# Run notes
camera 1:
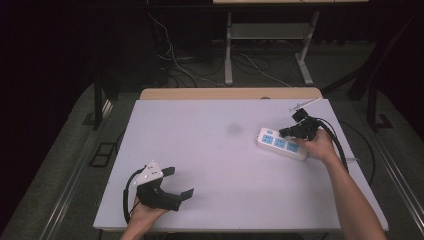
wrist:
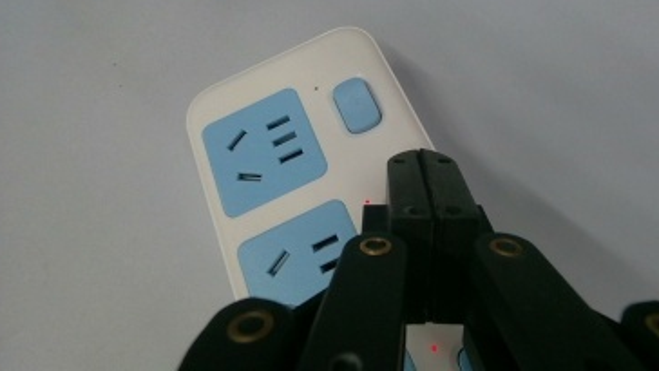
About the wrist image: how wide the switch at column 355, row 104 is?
1.1 cm

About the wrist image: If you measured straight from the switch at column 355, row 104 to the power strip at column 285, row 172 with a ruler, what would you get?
3.0 cm

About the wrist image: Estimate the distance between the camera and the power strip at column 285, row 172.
11.9 cm

